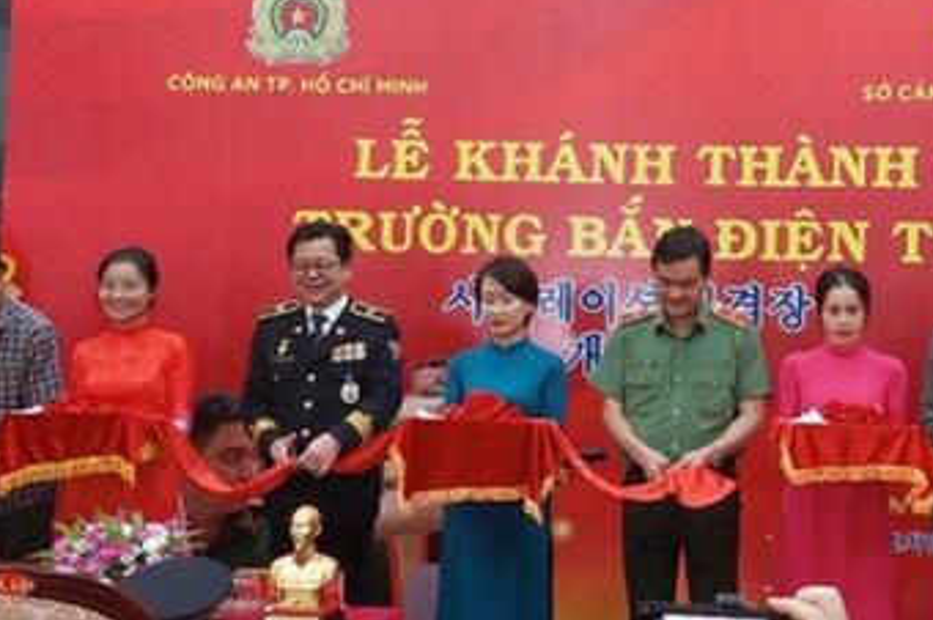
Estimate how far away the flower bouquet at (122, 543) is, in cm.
320.3
